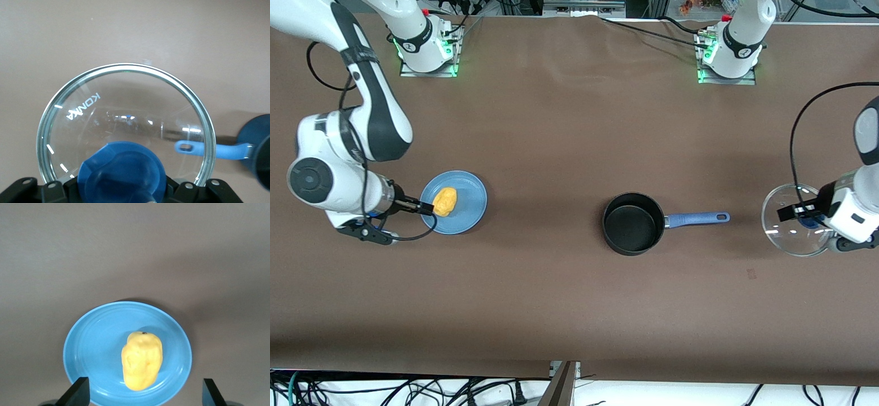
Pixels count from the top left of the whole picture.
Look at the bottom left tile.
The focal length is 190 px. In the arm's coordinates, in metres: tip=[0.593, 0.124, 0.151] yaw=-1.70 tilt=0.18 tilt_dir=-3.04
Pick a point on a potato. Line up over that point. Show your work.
Potato: at (143, 360)
Where the gripper would land: (148, 325)
Error right in the image ≈ -0.009 m
Error up in the image ≈ -0.035 m
Image right, in the arm's axes = (cos(yaw), sin(yaw)) = (cos(-1.70), sin(-1.70)) = (-0.129, -0.992)
Image up, in the arm's axes = (-sin(yaw), cos(yaw)) = (0.992, -0.129)
Move = error right × image right + error up × image up = -0.009 × (-0.129, -0.992) + (-0.035) × (0.992, -0.129) = (-0.034, 0.013) m
Goal = tip + move = (0.593, 0.124) + (-0.034, 0.013) = (0.559, 0.137) m
Length of the move = √((-0.034)² + 0.013²) = 0.036 m
Already lined up (within 0.02 m)? 0.036 ≥ 0.02, so no
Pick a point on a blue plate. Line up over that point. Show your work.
Blue plate: at (85, 341)
Where the gripper would land: (148, 325)
Error right in the image ≈ -0.100 m
Error up in the image ≈ -0.025 m
Image right, in the arm's axes = (cos(yaw), sin(yaw)) = (cos(-1.70), sin(-1.70)) = (-0.129, -0.992)
Image up, in the arm's axes = (-sin(yaw), cos(yaw)) = (0.992, -0.129)
Move = error right × image right + error up × image up = -0.100 × (-0.129, -0.992) + (-0.025) × (0.992, -0.129) = (-0.012, 0.102) m
Goal = tip + move = (0.593, 0.124) + (-0.012, 0.102) = (0.581, 0.226) m
Length of the move = √((-0.012)² + 0.102²) = 0.103 m
Already lined up (within 0.02 m)? 0.103 ≥ 0.02, so no
